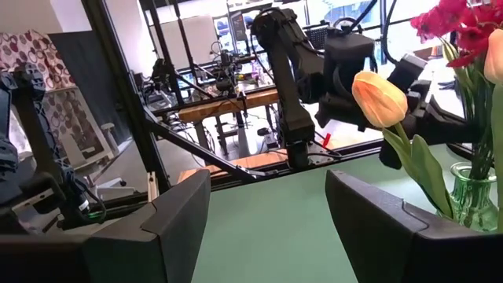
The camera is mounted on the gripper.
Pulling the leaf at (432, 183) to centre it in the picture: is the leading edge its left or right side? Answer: left
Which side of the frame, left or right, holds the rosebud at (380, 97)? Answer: right
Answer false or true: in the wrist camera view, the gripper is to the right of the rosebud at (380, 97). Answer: false
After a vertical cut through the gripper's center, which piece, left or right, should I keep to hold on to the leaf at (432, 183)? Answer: right
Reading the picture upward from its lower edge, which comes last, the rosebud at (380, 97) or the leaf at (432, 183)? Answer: the rosebud
